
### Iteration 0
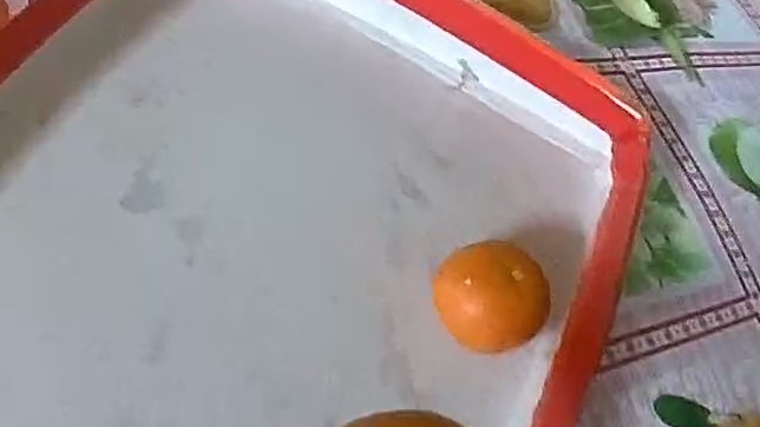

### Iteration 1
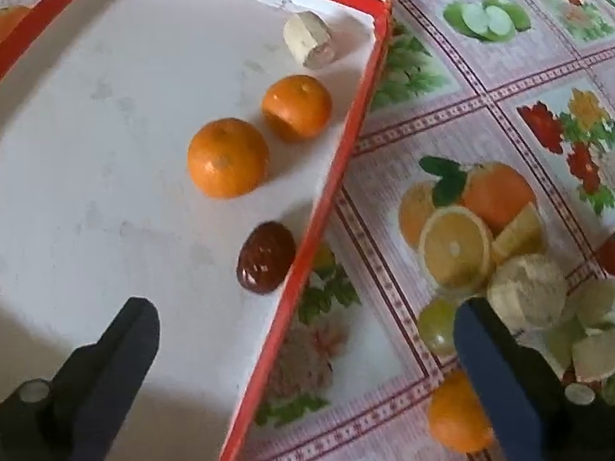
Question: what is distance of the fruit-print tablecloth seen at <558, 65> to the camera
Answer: 28.1 cm

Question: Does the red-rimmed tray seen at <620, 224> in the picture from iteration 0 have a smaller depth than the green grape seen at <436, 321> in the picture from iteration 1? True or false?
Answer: false

